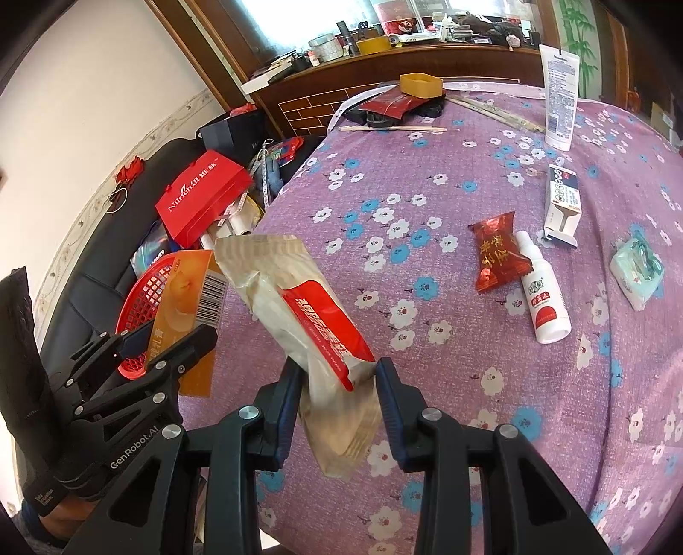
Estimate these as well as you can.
Query: Can the camera see the basket right now? (Y/N)
Result: Y
Query: At which pixel can you see a red label, and how far away, in inches?
Result: (x=307, y=316), 4.1 in
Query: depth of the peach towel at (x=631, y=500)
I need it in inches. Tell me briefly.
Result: This photo doesn't show any peach towel.
Query: Tell me how far into the scene pixel (x=272, y=485) sits, measured from the camera. I need it in inches. Tell me briefly.
Result: Somewhere near 6.5 in.
Query: Distance, pixel (x=309, y=239) to pixel (x=433, y=138) in inches? Tell me briefly.
Result: The distance is about 9.8 in.
